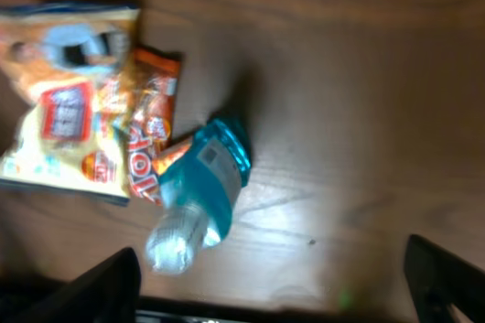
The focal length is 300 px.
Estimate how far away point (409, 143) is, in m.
0.312
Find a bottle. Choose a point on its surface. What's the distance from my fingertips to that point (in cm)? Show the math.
Where the fingertips would meet: at (262, 265), depth ≈ 9.5 cm
Bottle: at (203, 180), depth ≈ 22.8 cm
Forward = object depth − fingertip depth = 22.8 − 9.5 = 13.3 cm
Right of the fingertips ≈ -4.5 cm
Down from the fingertips ≈ -1.6 cm
Distance = √(forward² + right² + down²) = √(13.3² + (-4.5)² + (-1.6)²) = 14.1 cm
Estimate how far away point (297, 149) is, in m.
0.329
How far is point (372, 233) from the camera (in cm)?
36.0
